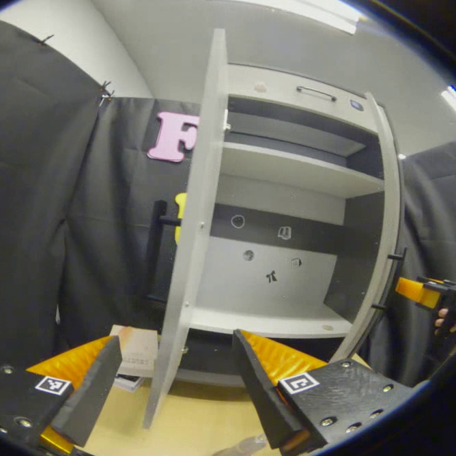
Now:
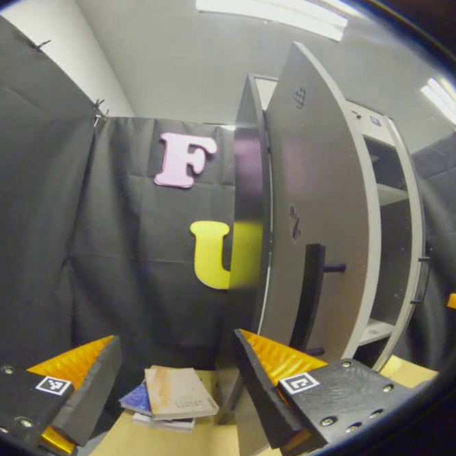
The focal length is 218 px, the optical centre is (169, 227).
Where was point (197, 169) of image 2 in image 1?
[188, 145]
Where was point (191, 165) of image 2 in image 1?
[183, 142]
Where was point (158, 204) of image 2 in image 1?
[149, 175]
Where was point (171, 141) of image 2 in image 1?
[167, 120]
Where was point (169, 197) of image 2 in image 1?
[159, 170]
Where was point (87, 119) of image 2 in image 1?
[92, 99]
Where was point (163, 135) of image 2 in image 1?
[160, 114]
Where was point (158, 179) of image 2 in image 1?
[150, 153]
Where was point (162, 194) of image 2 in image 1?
[153, 166]
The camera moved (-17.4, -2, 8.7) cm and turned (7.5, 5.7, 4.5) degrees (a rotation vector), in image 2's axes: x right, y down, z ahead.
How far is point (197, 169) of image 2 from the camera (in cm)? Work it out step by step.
Match in image 1: (188, 145)
Lens distortion: too large to triangulate
Estimated depth: about 100.6 cm
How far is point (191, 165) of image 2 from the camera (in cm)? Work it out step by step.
Match in image 1: (183, 142)
Lens distortion: too large to triangulate
Estimated depth: about 101.3 cm
